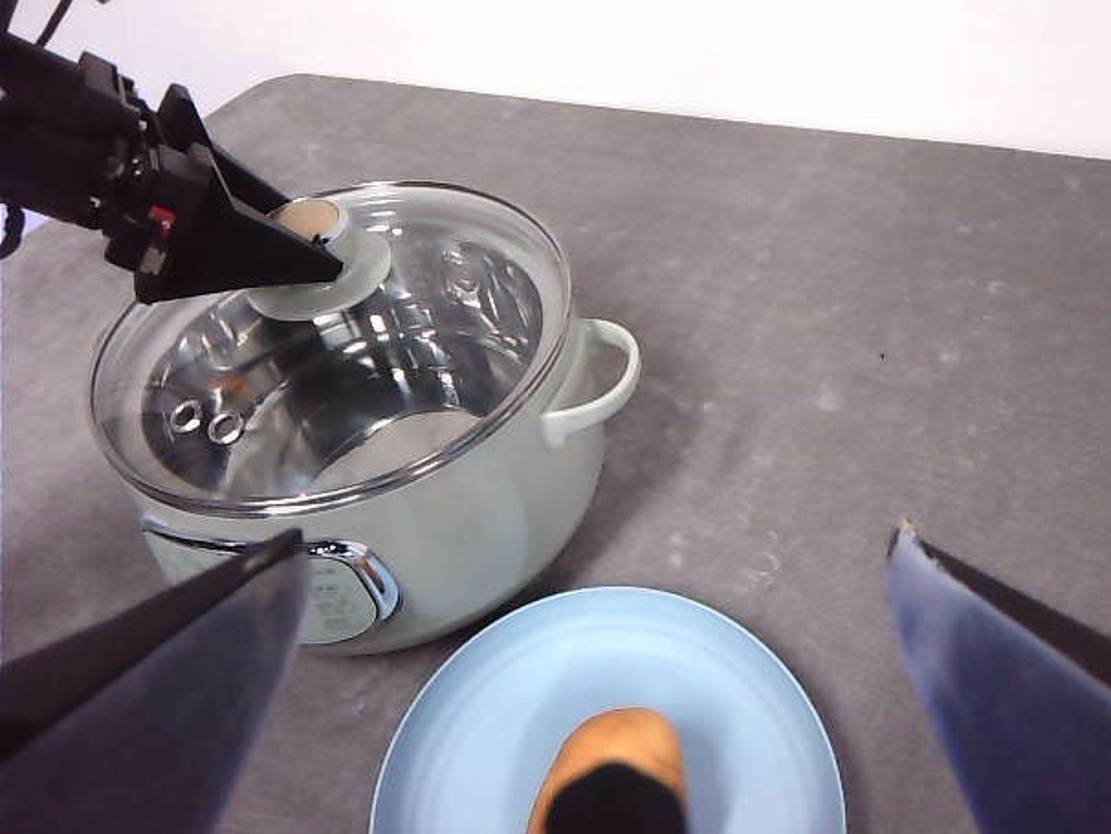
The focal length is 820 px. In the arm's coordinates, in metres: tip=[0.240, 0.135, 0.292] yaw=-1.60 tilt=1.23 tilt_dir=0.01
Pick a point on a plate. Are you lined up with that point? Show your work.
Plate: at (734, 726)
Going straight down, the gripper lands: below the picture
Error right in the picture ≈ 0.044 m
Error up in the picture ≈ 0.105 m
Picture right, in the arm's axes = (cos(yaw), sin(yaw)) = (cos(-1.60), sin(-1.60)) = (-0.029, -1.000)
Picture up, in the arm's axes = (-sin(yaw), cos(yaw)) = (1.000, -0.029)
Move = error right × picture right + error up × picture up = 0.044 × (-0.029, -1.000) + 0.105 × (1.000, -0.029) = (0.104, -0.047) m
New position = tip + move = (0.240, 0.135) + (0.104, -0.047) = (0.344, 0.088) m
Distance to move = √(0.104² + (-0.047)²) = 0.114 m
Lined up (within 0.02 m)? 0.114 ≥ 0.02, so no
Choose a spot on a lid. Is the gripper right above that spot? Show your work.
Lid: at (424, 347)
Going straight down, the gripper lands: below the picture
Error right in the picture ≈ -0.126 m
Error up in the picture ≈ 0.321 m
Picture right, in the arm's axes = (cos(yaw), sin(yaw)) = (cos(-1.60), sin(-1.60)) = (-0.029, -1.000)
Picture up, in the arm's axes = (-sin(yaw), cos(yaw)) = (1.000, -0.029)
Move = error right × picture right + error up × picture up = -0.126 × (-0.029, -1.000) + 0.321 × (1.000, -0.029) = (0.325, 0.117) m
New position = tip + move = (0.240, 0.135) + (0.325, 0.117) = (0.565, 0.252) m
Distance to move = √(0.325² + 0.117²) = 0.345 m
Lined up (within 0.02 m)? 0.345 ≥ 0.02, so no
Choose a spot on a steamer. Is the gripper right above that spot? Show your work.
Steamer: at (516, 486)
Going straight down, the gripper lands: below the picture
Error right in the picture ≈ -0.052 m
Error up in the picture ≈ 0.178 m
Picture right, in the arm's axes = (cos(yaw), sin(yaw)) = (cos(-1.60), sin(-1.60)) = (-0.029, -1.000)
Picture up, in the arm's axes = (-sin(yaw), cos(yaw)) = (1.000, -0.029)
Move = error right × picture right + error up × picture up = -0.052 × (-0.029, -1.000) + 0.178 × (1.000, -0.029) = (0.180, 0.047) m
New position = tip + move = (0.240, 0.135) + (0.180, 0.047) = (0.420, 0.182) m
Distance to move = √(0.180² + 0.047²) = 0.186 m
Lined up (within 0.02 m)? 0.186 ≥ 0.02, so no
